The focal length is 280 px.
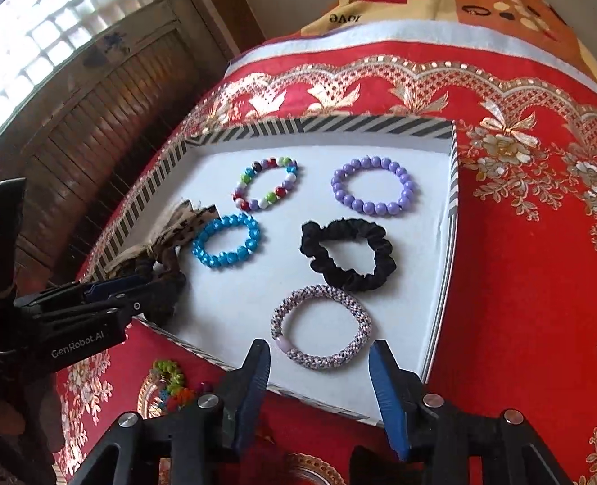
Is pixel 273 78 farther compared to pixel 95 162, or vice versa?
pixel 95 162

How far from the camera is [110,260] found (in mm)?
270

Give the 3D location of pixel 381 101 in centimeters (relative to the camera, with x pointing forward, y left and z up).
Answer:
(29.2, -9.5, 17.2)

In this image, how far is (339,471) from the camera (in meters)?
0.116

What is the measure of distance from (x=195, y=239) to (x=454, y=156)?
0.772ft

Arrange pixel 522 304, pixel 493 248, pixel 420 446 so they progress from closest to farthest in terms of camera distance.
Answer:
pixel 420 446 < pixel 522 304 < pixel 493 248

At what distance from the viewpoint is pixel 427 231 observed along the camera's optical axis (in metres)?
0.182

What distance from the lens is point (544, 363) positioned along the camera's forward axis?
10.5 cm

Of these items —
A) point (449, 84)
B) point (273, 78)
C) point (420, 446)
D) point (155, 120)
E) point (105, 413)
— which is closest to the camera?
point (420, 446)

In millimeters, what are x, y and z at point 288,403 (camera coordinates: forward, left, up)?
(149, 7, -98)

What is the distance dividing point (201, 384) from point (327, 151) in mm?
235

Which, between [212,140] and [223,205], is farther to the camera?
[212,140]

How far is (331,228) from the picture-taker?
0.199 meters

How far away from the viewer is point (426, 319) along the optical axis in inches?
5.84

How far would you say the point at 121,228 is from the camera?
0.285 m

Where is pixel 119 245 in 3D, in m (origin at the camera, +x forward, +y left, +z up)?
(0.282, 0.212, 0.003)

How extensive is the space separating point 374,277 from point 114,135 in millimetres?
603

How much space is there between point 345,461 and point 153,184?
13.87 inches

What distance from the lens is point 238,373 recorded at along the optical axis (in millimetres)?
88

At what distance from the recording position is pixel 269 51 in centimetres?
40.7

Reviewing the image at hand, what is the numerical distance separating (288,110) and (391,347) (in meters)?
0.325

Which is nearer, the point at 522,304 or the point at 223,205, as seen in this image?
the point at 522,304

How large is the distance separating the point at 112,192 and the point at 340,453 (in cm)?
61.9
